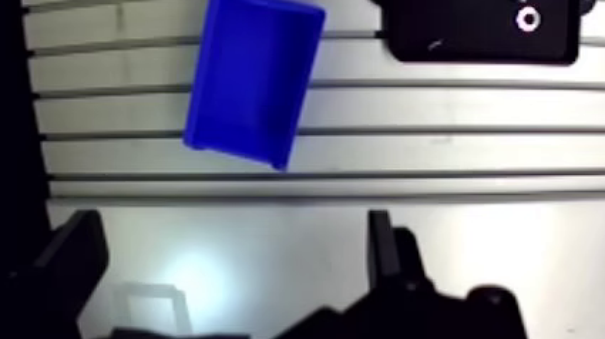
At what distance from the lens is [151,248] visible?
0.619 m

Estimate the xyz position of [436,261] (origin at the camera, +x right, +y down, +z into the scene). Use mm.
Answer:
(151, 105, 603)

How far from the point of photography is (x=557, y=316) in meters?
0.625

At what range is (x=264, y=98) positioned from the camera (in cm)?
55.8

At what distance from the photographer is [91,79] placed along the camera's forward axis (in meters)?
0.563

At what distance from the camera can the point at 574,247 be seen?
59.0 centimetres

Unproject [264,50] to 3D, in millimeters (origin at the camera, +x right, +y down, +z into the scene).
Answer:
(-39, -119, 540)

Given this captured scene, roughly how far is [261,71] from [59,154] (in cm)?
26.3

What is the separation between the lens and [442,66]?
0.536 metres

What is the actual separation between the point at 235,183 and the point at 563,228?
380 mm

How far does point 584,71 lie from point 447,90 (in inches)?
6.17

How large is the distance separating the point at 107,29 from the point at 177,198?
0.203 m

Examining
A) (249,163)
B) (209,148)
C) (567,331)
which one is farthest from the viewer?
(567,331)

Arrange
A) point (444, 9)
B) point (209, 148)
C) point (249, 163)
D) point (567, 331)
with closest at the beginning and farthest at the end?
1. point (444, 9)
2. point (209, 148)
3. point (249, 163)
4. point (567, 331)

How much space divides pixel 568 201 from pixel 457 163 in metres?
0.144

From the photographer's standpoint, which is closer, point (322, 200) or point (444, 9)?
point (444, 9)

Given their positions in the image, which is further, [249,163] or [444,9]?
[249,163]

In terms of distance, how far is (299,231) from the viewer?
0.600 meters

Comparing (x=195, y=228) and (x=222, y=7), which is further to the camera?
(x=195, y=228)

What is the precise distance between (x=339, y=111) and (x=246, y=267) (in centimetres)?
20.8

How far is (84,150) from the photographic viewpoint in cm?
59.3

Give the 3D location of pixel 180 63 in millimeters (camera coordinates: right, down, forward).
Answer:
(-128, -110, 552)

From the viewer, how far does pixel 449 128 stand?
1.847 ft
